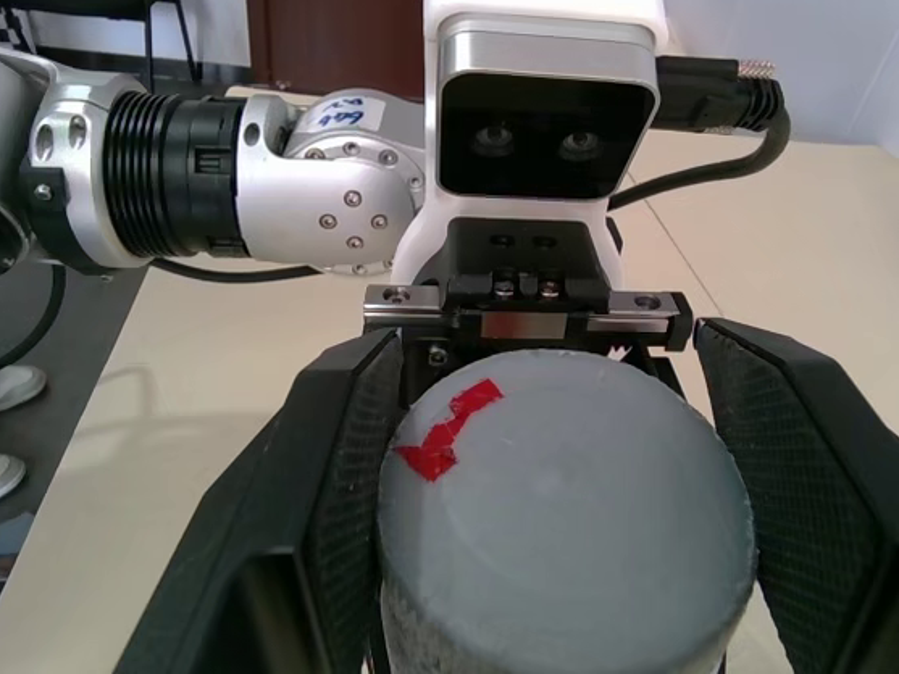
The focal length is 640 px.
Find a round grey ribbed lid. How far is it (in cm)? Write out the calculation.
Pixel: (567, 521)
Edge pixels: (380, 511), (749, 511)
Size in the image = 749 - 380 = 369 px
Physical size ~ 4.5 cm
Distance = focal length * physical size / size in the image = 640 * 4.5 / 369 = 7.8 cm
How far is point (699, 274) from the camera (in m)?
0.499
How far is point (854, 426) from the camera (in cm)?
6.7
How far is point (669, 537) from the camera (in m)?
0.073
